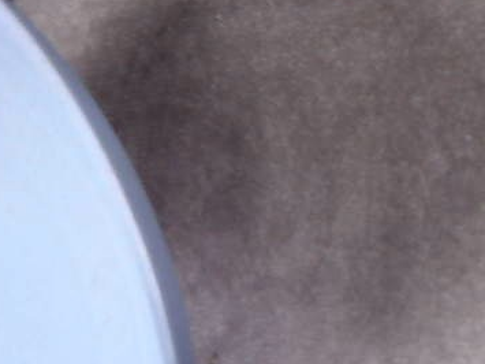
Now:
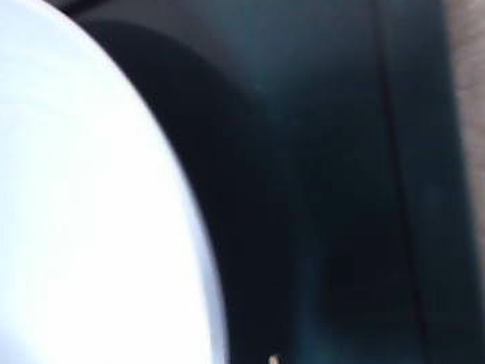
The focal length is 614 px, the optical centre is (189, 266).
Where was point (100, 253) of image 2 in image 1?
out of view
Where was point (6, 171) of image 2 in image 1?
out of view
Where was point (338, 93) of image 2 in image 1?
out of view
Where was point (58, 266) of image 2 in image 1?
out of view
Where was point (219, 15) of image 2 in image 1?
out of view
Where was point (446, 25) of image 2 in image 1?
out of view
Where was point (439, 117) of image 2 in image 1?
out of view
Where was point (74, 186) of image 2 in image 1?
out of view
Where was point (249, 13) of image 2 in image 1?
out of view
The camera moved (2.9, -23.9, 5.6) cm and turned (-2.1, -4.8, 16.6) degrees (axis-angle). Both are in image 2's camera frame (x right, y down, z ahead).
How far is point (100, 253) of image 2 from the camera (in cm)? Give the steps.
Match in image 1: out of view, so can't triangulate
Depth ≈ 17.6 cm
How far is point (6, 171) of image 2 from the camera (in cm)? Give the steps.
Match in image 1: out of view, so can't triangulate
Depth ≈ 19.0 cm
